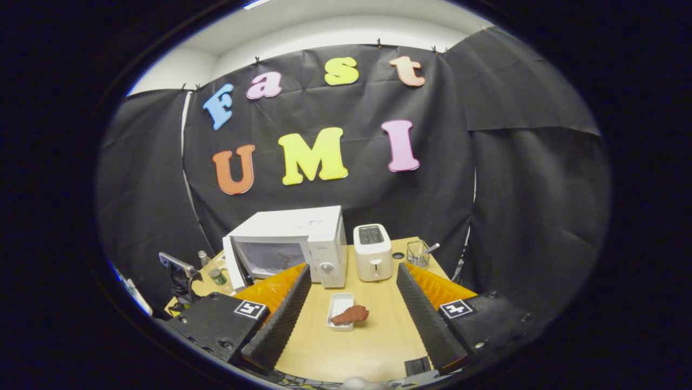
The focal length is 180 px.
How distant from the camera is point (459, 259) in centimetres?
95.3

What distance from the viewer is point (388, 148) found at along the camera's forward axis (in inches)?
32.67

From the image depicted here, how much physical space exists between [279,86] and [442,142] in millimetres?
995

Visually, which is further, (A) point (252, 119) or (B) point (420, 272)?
(A) point (252, 119)

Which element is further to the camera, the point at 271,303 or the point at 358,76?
the point at 358,76

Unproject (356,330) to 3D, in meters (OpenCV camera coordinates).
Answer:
(0.022, 0.402, 0.341)

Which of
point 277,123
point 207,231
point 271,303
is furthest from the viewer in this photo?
point 207,231

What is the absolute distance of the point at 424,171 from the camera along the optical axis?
0.84 meters

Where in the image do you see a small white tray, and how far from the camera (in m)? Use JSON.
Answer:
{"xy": [339, 304], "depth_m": 0.437}

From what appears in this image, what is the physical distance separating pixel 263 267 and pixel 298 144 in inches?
27.52

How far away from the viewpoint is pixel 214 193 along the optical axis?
0.89 metres

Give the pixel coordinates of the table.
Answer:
(389, 330)

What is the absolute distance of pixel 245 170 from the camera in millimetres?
865

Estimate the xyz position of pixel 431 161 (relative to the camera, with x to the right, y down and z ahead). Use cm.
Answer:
(44.4, -23.0, 82.5)

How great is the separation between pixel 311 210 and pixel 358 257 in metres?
0.30

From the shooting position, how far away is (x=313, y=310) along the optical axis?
433 millimetres

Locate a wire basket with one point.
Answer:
(417, 253)

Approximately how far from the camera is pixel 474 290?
774 millimetres

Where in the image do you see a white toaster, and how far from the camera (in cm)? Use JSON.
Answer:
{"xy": [373, 252], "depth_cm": 51.9}

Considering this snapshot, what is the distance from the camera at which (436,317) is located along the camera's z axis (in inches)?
2.39

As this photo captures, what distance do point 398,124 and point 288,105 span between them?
23.99 inches
